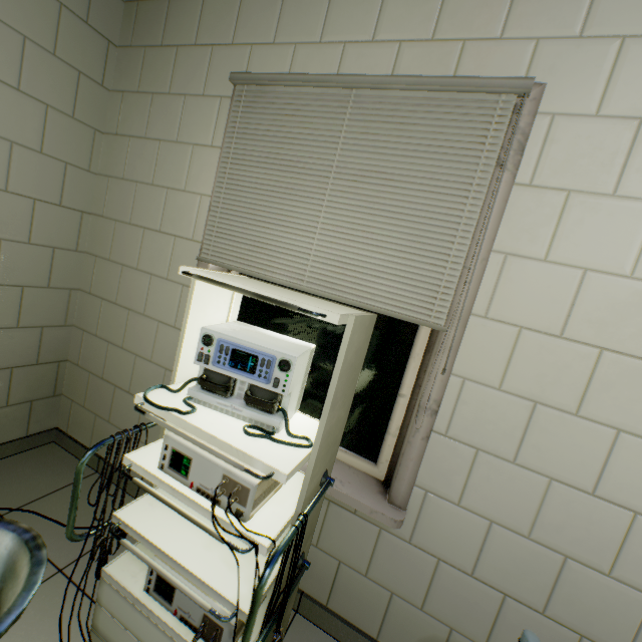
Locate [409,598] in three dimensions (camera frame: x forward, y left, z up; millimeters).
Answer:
(1375, -380, -1188)

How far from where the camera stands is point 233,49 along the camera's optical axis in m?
1.63

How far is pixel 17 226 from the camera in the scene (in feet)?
5.76

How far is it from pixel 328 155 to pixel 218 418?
1163mm

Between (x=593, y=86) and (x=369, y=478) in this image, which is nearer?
(x=593, y=86)

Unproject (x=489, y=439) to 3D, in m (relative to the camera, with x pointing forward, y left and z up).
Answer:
(1.24, -0.65, -0.46)

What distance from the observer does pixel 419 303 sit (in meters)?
1.28

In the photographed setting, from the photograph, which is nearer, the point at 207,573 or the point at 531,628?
the point at 207,573

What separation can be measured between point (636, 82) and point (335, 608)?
238 cm

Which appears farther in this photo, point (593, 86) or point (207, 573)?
point (593, 86)

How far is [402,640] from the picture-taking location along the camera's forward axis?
1392 mm

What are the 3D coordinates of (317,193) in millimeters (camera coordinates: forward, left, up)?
(1435, 16, 572)

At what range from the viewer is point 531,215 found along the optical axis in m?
1.17

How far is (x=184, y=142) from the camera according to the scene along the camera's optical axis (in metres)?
1.76

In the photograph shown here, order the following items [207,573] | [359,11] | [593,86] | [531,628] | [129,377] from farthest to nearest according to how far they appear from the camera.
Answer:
[129,377], [359,11], [531,628], [593,86], [207,573]

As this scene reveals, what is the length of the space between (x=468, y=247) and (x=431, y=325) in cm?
33

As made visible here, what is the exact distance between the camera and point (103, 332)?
2.06m

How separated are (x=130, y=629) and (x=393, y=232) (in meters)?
1.67

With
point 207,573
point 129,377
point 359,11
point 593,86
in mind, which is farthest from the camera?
point 129,377

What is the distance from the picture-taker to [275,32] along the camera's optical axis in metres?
1.54

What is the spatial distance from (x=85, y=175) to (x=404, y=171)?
76.2 inches

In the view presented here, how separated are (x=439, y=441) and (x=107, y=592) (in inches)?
51.0

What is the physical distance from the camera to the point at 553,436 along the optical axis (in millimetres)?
1163
